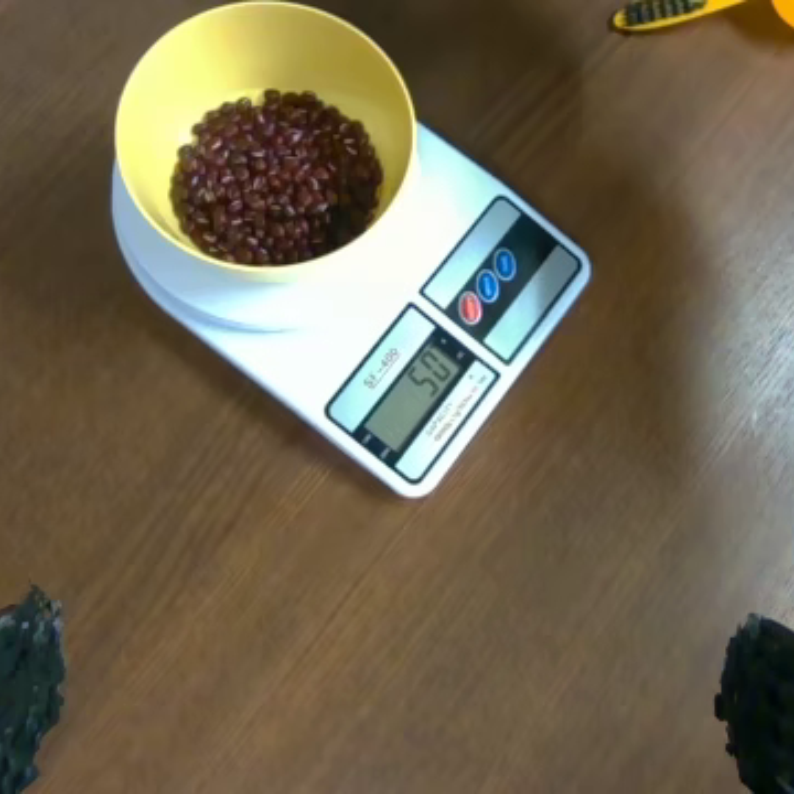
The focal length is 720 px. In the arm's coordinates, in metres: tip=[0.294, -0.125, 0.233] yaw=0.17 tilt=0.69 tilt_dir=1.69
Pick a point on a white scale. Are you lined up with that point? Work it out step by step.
White scale: pixel (391, 356)
Spot straight below the gripper: (378, 592)
Offset right in the picture ≈ 0.004 m
Offset up in the picture ≈ 0.108 m
Picture right, in the arm's axes = (cos(yaw), sin(yaw)) = (cos(0.17), sin(0.17)) = (0.986, 0.169)
Picture up, in the arm's axes = (-sin(yaw), cos(yaw)) = (-0.169, 0.986)
Move = offset right · picture right + offset up · picture up = 0.004 · (0.986, 0.169) + 0.108 · (-0.169, 0.986) = (-0.014, 0.107) m
Target = tip + move = (0.294, -0.125) + (-0.014, 0.107) = (0.280, -0.018) m
Length of the move = √((-0.014)² + 0.107²) = 0.108 m
Lined up (within 0.02 m)? 0.108 ≥ 0.02, so no
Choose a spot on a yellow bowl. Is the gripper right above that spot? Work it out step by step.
Yellow bowl: pixel (250, 47)
Spot straight below the gripper: (378, 592)
Offset right in the picture ≈ -0.062 m
Offset up in the picture ≈ 0.234 m
Picture right, in the arm's axes = (cos(yaw), sin(yaw)) = (cos(0.17), sin(0.17)) = (0.986, 0.169)
Picture up, in the arm's axes = (-sin(yaw), cos(yaw)) = (-0.169, 0.986)
Move = offset right · picture right + offset up · picture up = -0.062 · (0.986, 0.169) + 0.234 · (-0.169, 0.986) = (-0.101, 0.220) m
Target = tip + move = (0.294, -0.125) + (-0.101, 0.220) = (0.193, 0.095) m
Length of the move = √((-0.101)² + 0.220²) = 0.242 m
Lined up (within 0.02 m)? 0.242 ≥ 0.02, so no
